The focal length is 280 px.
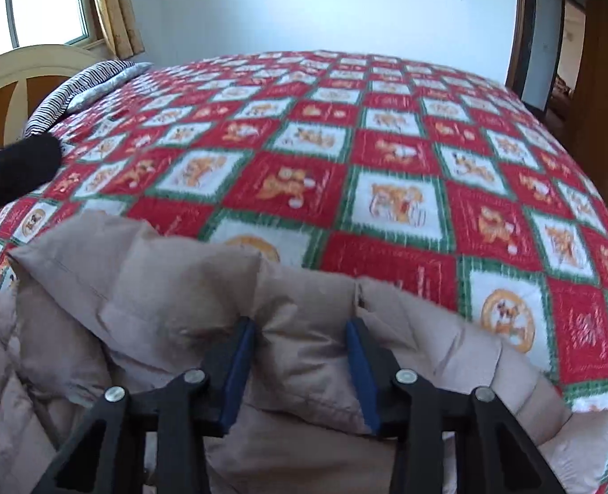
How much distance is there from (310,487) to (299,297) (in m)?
0.08

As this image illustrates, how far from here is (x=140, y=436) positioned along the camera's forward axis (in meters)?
0.06

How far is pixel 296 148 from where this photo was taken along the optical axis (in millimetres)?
284

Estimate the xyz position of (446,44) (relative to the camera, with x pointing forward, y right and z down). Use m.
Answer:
(1.212, 0.915, -1.301)

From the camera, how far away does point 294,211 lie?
0.712 feet

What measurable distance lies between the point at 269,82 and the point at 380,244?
0.48m

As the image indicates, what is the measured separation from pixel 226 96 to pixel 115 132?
23.5cm

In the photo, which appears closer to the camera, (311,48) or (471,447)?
(471,447)

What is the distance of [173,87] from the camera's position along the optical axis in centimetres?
57.1

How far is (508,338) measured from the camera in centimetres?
13.6

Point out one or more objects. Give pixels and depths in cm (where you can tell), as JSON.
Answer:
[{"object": "cream arched headboard", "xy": [14, 81]}, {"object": "beige padded coat", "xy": [304, 379], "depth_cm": 9.6}, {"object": "window", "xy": [45, 4]}]

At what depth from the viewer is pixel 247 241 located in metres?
0.20

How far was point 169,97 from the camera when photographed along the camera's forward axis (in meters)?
0.51

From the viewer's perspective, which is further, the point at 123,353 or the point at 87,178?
the point at 87,178

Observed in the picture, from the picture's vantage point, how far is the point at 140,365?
0.379ft

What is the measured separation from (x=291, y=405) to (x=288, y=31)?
1994mm

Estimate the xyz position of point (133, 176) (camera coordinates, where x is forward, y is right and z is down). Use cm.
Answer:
(27.4, -20.3, -8.7)
